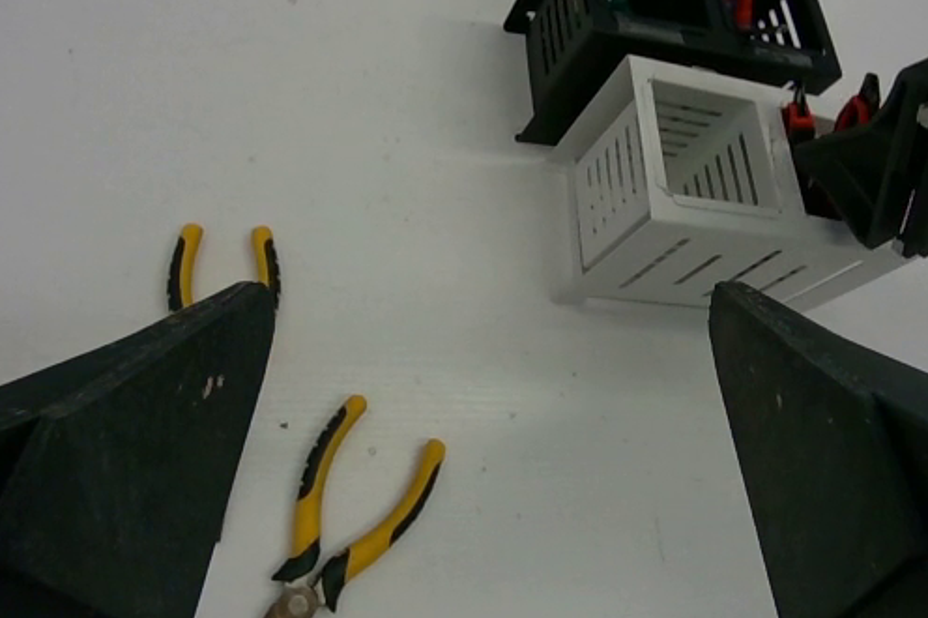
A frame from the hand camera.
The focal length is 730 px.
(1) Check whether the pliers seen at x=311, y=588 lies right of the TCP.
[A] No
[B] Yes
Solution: A
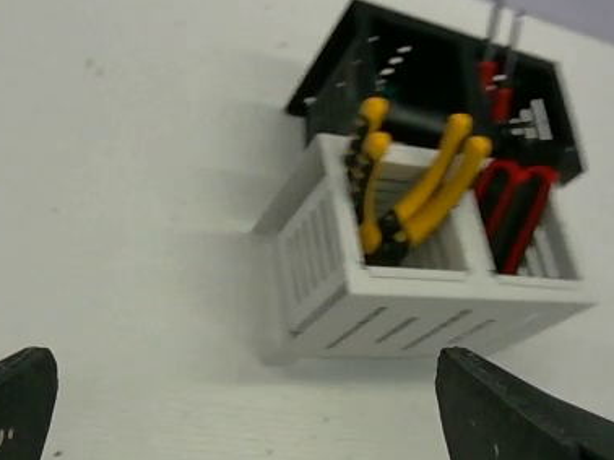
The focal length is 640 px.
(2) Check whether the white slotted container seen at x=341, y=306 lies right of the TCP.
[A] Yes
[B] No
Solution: A
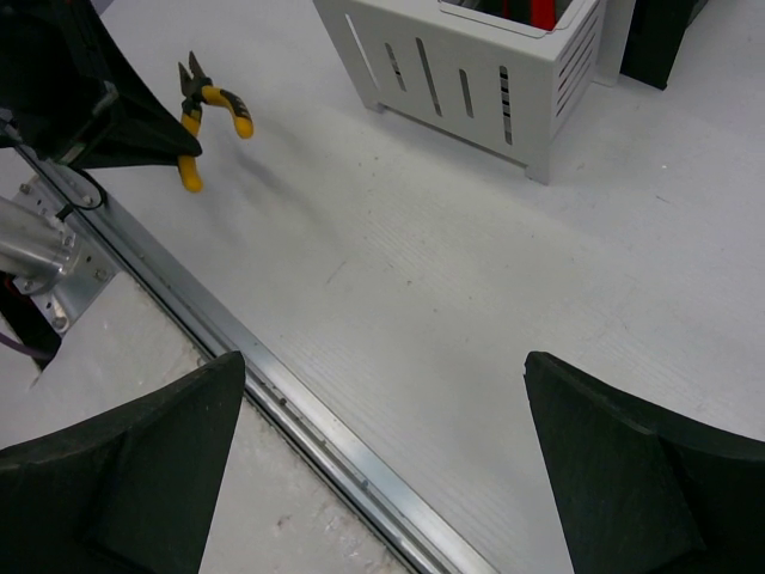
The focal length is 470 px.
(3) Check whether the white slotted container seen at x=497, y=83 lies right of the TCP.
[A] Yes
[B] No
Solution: A
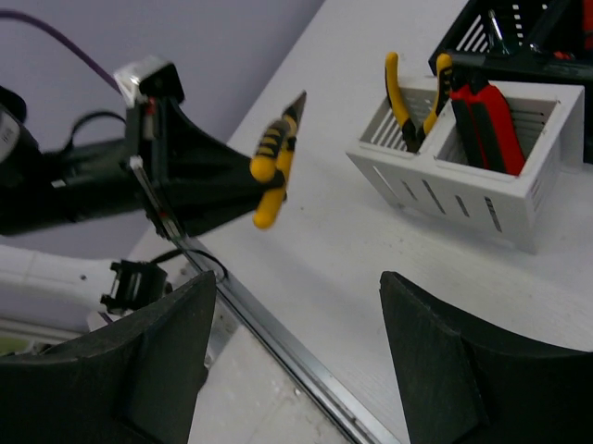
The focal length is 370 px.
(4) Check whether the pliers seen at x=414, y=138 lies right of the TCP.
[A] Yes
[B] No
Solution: A
